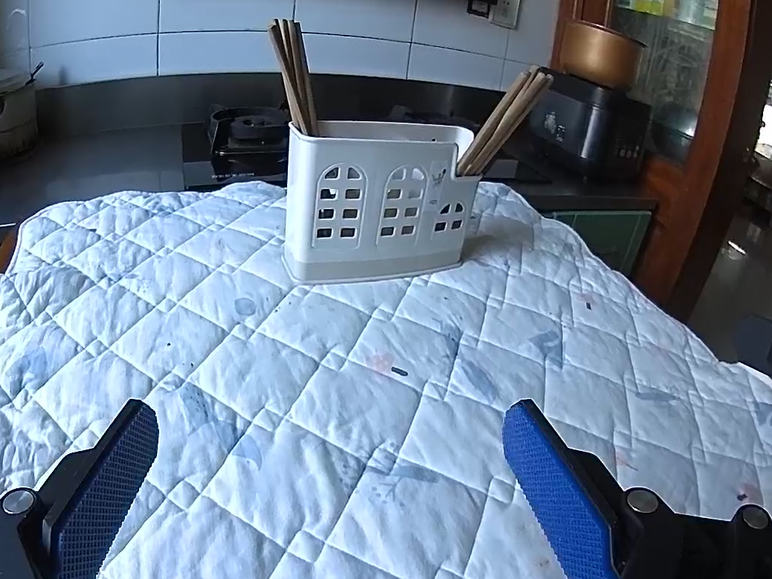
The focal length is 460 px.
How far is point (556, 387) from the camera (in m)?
0.340
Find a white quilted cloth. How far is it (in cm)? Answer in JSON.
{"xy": [331, 574], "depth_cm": 20.4}
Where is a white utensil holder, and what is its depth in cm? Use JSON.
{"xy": [376, 198], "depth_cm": 41.0}
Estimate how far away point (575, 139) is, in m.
0.950
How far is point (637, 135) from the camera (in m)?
0.906
